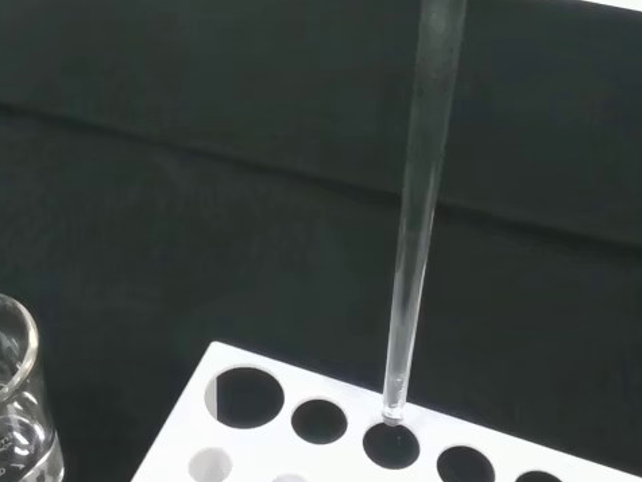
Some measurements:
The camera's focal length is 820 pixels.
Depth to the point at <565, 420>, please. The depth is 43.3 cm.
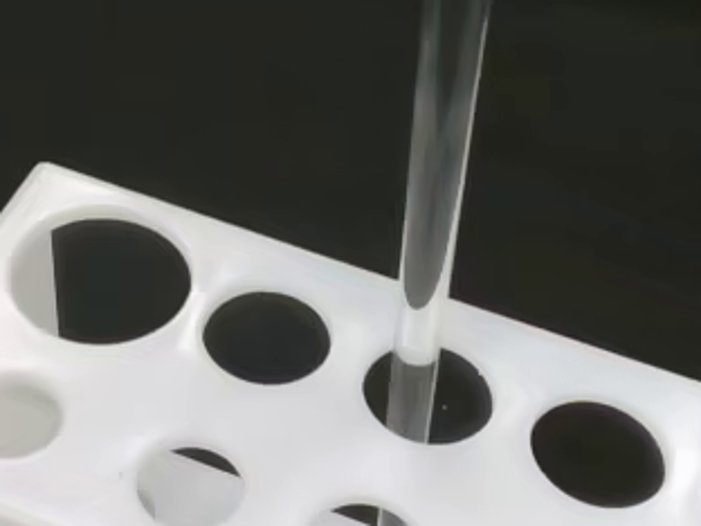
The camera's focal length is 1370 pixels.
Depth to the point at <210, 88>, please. The depth is 40.1 cm.
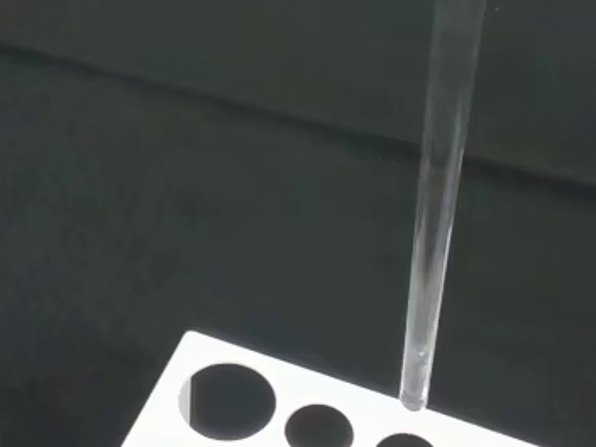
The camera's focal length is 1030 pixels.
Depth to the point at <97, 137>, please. The depth is 54.4 cm.
